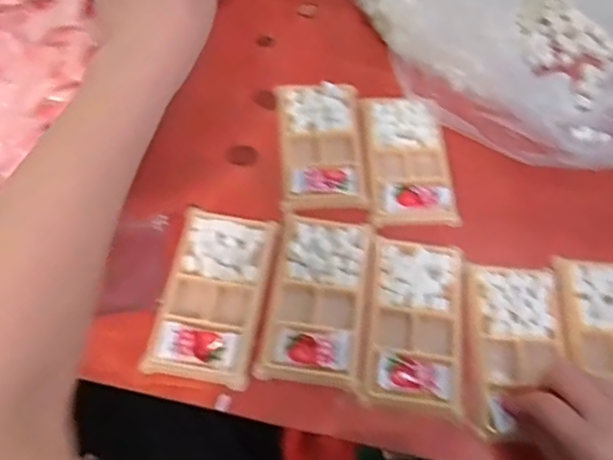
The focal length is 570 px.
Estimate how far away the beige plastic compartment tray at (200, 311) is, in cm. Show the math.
Opposite edges: (226, 216), (193, 380)
Actual size: about 13.7 cm
Size in the image = sqrt((226 - 193)^2 + (380 - 216)^2) = 167 px
Depth = focal length * actual size / size in the image = 570 * 13.7 / 167 = 46.8 cm
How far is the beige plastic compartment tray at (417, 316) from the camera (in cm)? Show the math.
Opposite edges: (425, 244), (408, 407)
Actual size: about 13.2 cm
Size in the image = sqrt((425 - 408)^2 + (407 - 244)^2) = 164 px
Depth = focal length * actual size / size in the image = 570 * 13.2 / 164 = 45.9 cm
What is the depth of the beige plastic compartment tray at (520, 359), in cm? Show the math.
Opposite edges: (500, 267), (507, 439)
Actual size: about 13.8 cm
Size in the image = sqrt((507 - 500)^2 + (439 - 267)^2) = 172 px
Depth = focal length * actual size / size in the image = 570 * 13.8 / 172 = 45.7 cm
